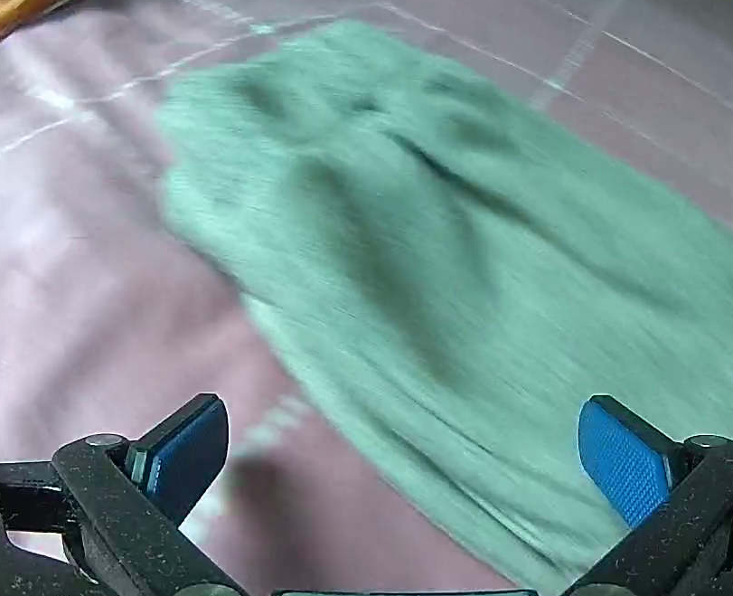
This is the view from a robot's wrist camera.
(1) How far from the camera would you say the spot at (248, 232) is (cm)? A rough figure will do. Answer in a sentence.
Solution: Its depth is about 20 cm.
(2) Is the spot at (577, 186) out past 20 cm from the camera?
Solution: yes
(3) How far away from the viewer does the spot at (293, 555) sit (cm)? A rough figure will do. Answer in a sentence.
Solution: It's about 15 cm away.
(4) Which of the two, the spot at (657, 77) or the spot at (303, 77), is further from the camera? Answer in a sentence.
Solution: The spot at (657, 77) is more distant.
